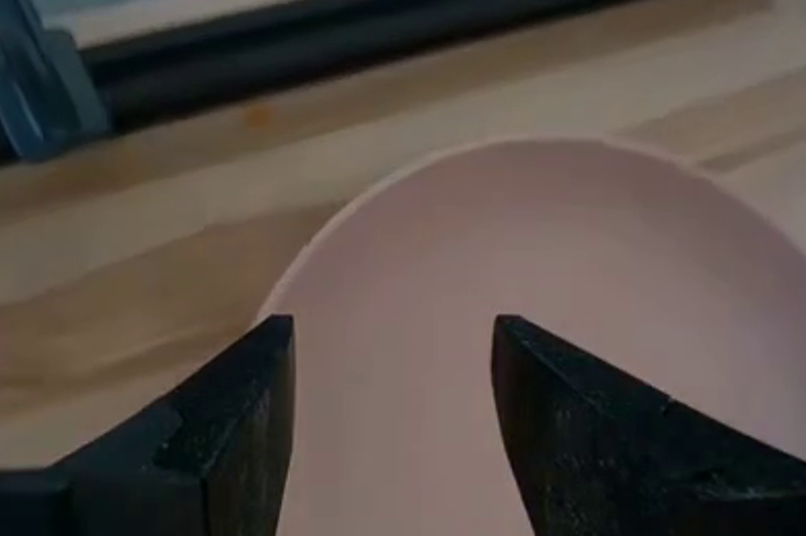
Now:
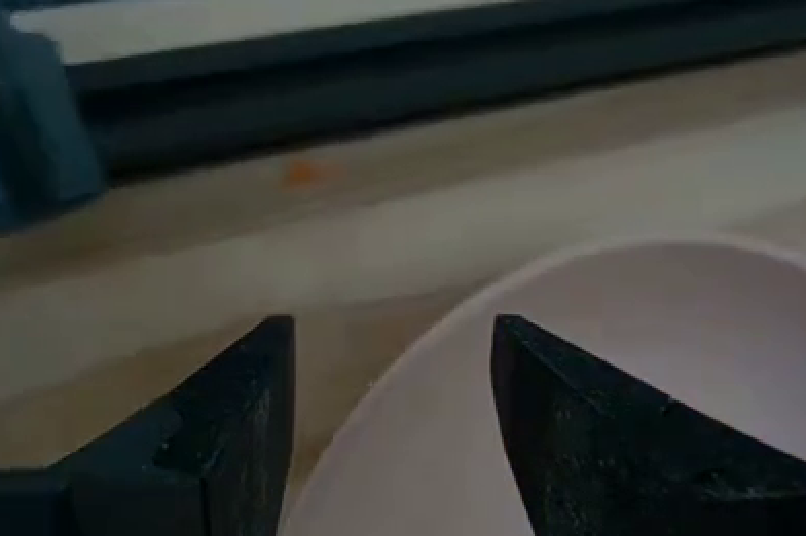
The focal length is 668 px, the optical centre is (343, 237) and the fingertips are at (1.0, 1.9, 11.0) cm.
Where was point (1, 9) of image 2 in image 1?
[34, 18]
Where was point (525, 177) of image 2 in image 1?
[435, 106]
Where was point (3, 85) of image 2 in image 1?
[41, 63]
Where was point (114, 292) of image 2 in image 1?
[124, 209]
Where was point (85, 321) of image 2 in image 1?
[106, 229]
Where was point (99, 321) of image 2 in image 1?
[116, 229]
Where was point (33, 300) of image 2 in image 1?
[69, 216]
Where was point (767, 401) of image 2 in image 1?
[628, 268]
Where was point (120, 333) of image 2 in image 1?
[131, 237]
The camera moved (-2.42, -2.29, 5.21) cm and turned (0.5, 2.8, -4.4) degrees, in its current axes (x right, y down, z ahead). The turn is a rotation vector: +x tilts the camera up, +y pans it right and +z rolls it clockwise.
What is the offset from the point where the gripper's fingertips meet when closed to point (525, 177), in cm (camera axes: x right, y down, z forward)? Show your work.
Match in image 1: (435, 106)
Lens distortion: small
Corrected for the turn = (435, 106) rotated by (-0.5, -2.8, 4.4) degrees = (411, 119)
Shift in x = 411 - 525 = -114 px
Pixels from centre = 411 - 343 = 68 px
Depth = (focal length × move right - pixels from centre × move ahead) / shift = (668 × (-2.42) - 68 × 5.21) / (-114) = (-1616.56 - 354.28) / (-114) = -1970.84 / (-114) = 17.3 cm
Right of the camera = (x - centre x) × depth / focal length = (525 - 343) × 17.3 / 668 = 4.7 cm
Down from the camera = (y - centre y) × depth / focal length = (177 - 237) × 17.3 / 668 = -1.6 cm
Offset = (right, down, depth) - fingertips = (4.7, -1.6, 17.3) - (1.0, 1.9, 11.0) = (3.7, -3.5, 6.3) cm
Between the fingers? no
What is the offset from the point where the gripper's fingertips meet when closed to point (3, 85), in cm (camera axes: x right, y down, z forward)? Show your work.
Match in image 1: (41, 63)
Lens distortion: small
Corrected for the turn = (41, 63) rotated by (-0.5, -2.8, 4.4) degrees = (16, 41)
Shift in y = 41 - 85 = -44 px
Pixels from centre = 41 - 237 = -196 px
Depth = (focal length × move down - pixels from centre × move ahead) / shift = (668 × (-2.29) - (-196) × 5.21) / (-44) = (-1529.72 - (-1021.16)) / (-44) = -508.56 / (-44) = 11.6 cm
Right of the camera = (x - centre x) × depth / focal length = (3 - 343) × 11.6 / 668 = -5.9 cm
Down from the camera = (y - centre y) × depth / focal length = (85 - 237) × 11.6 / 668 = -2.6 cm
Offset = (right, down, depth) - fingertips = (-5.9, -2.6, 11.6) - (1.0, 1.9, 11.0) = (-6.9, -4.5, 0.6) cm
Between the fingers? no
